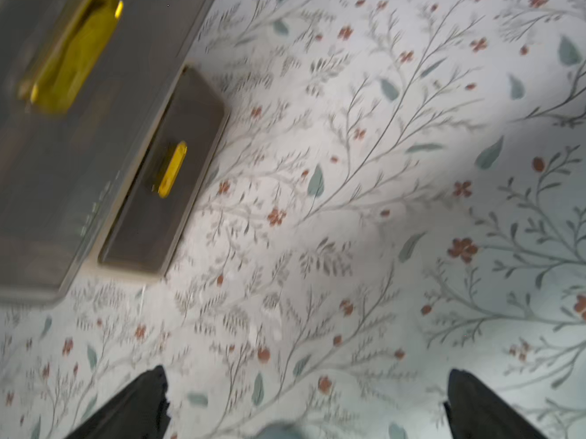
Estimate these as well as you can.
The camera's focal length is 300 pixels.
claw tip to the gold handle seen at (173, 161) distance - 24 cm
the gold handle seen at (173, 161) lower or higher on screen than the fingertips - higher
